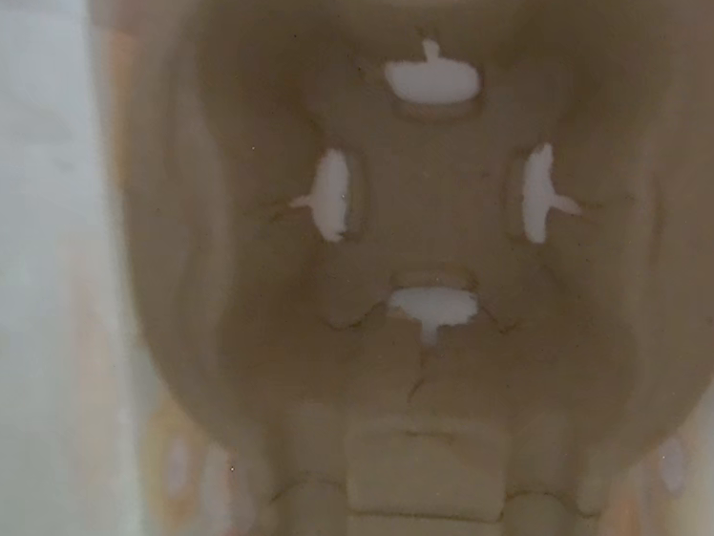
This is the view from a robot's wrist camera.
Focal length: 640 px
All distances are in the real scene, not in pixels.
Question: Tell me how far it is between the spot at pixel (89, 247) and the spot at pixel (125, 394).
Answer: 3.9 cm

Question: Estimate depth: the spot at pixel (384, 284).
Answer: 15.8 cm

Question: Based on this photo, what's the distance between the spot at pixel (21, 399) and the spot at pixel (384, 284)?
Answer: 11.3 cm

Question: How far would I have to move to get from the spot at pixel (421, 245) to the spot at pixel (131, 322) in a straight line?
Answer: 7.9 cm

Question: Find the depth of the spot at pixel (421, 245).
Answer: 15.6 cm

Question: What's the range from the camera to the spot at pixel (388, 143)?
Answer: 15.4 cm

